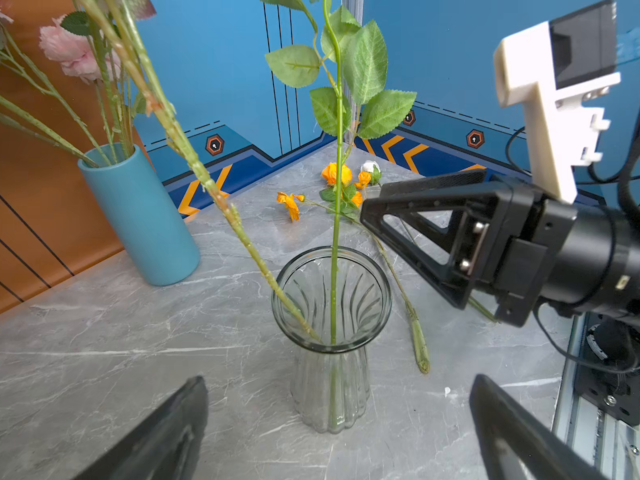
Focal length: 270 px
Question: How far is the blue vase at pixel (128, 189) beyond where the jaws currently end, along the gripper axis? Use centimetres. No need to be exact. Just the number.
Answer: 29

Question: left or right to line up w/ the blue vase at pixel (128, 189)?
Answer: left

